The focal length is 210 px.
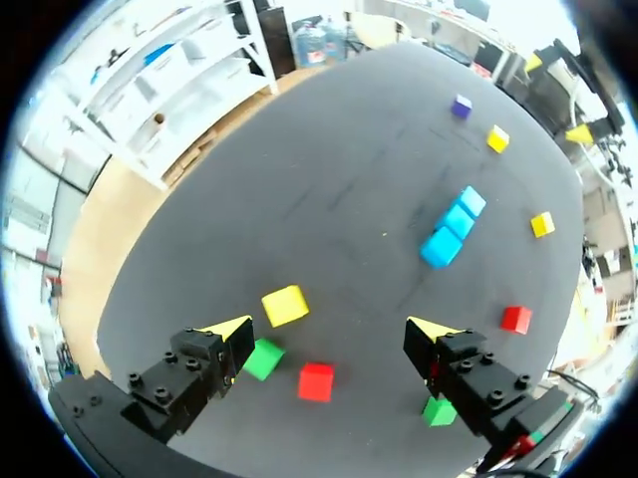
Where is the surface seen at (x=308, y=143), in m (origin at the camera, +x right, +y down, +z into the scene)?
(-0.027, -0.136, 0.262)

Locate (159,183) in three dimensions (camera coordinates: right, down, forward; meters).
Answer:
(-1.149, -0.408, 1.047)

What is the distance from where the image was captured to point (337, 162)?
25.2cm

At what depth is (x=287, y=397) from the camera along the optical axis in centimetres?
18.5

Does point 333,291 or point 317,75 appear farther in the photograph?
point 317,75

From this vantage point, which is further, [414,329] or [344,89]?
[344,89]

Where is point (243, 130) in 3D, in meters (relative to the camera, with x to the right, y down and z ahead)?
(-0.133, -0.177, 0.277)

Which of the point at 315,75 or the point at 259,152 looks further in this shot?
the point at 315,75

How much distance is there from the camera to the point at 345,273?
218 millimetres

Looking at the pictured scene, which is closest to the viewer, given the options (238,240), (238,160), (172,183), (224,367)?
(224,367)

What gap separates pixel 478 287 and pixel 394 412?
0.589 feet

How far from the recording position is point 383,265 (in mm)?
218

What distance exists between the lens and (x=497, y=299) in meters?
0.197

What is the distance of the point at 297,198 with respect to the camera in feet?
0.793

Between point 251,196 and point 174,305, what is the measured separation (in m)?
0.180

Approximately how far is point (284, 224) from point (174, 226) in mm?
171

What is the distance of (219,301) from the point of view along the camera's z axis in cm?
21.6

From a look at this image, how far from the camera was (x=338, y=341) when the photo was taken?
20.0 cm

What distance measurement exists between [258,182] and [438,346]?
25.5cm

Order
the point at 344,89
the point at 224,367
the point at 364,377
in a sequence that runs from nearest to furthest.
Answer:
the point at 224,367
the point at 364,377
the point at 344,89

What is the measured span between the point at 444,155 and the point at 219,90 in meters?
1.422

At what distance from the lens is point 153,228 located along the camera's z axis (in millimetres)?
245

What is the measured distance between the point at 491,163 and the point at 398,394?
14.16 inches
